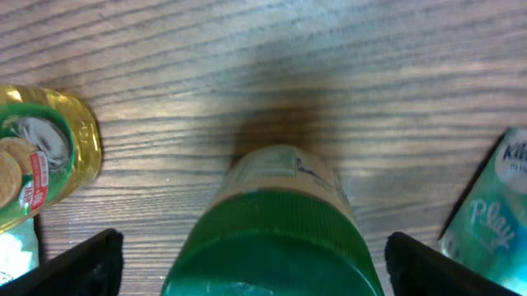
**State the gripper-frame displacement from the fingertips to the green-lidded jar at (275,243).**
0.4 cm to the right; 2.0 cm up; 2.0 cm back

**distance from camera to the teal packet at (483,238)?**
12.1 cm

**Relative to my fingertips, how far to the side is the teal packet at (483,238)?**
10.2 cm to the right

